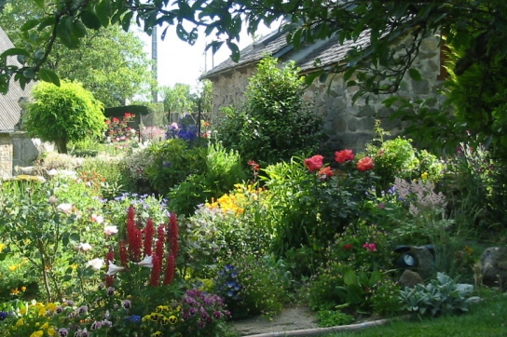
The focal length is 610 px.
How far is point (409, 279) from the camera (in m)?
4.93
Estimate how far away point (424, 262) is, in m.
5.27
